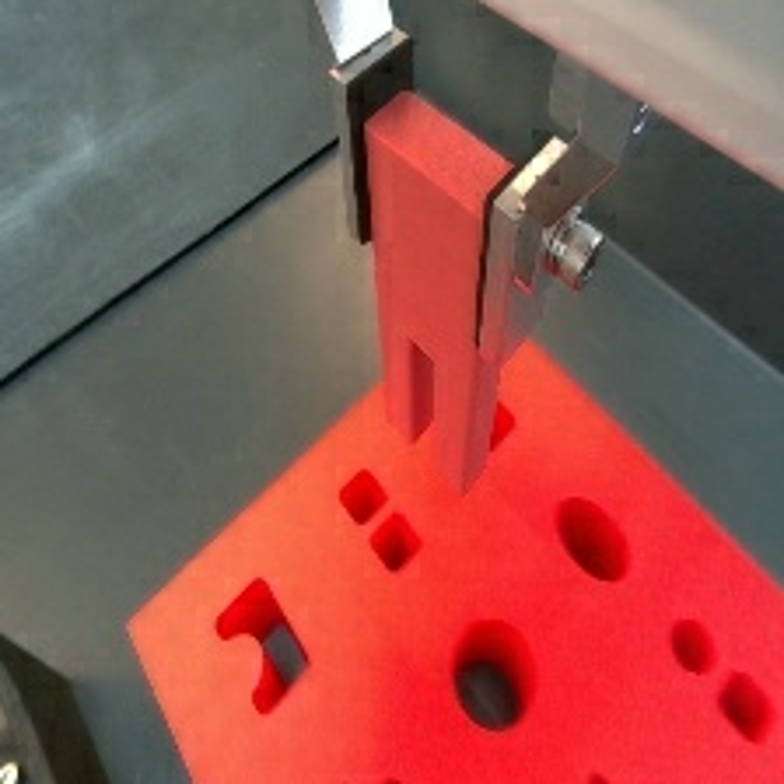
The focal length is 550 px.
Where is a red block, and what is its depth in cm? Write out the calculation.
Pixel: (656, 673)
Opposite edges: (166, 588), (778, 588)
Span in pixels = 778 − 166 = 612 px
True span ≈ 28.0 cm
Distance = focal length × true span / span in pixels = 550 × 28.0 / 612 = 25.2 cm
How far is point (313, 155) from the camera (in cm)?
47.2
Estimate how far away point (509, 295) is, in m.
0.119
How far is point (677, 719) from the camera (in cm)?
22.2
